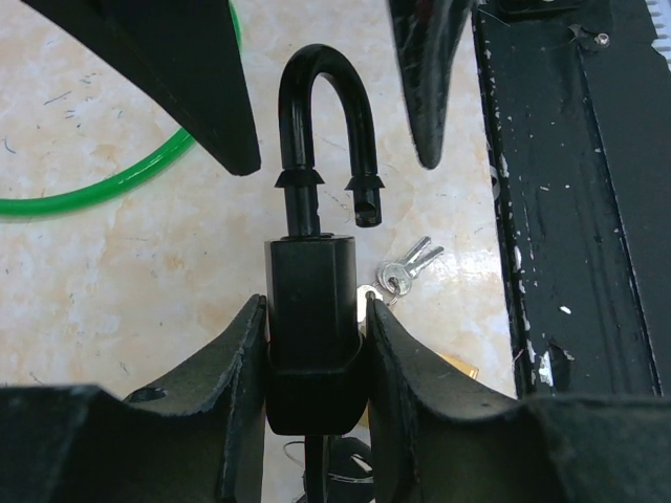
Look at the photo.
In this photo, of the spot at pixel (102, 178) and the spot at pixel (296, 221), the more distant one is the spot at pixel (102, 178).
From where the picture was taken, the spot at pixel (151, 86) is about 114 mm away.
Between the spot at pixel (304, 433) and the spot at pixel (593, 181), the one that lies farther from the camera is the spot at pixel (593, 181).
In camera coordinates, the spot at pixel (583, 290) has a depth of 262 mm.
